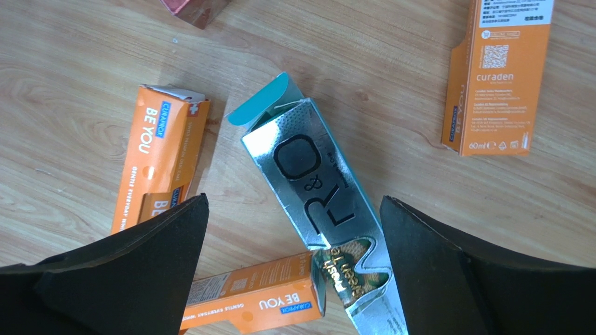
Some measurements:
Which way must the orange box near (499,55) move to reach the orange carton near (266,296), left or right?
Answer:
Left.
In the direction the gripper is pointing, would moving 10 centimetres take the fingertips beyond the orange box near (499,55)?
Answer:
Yes.
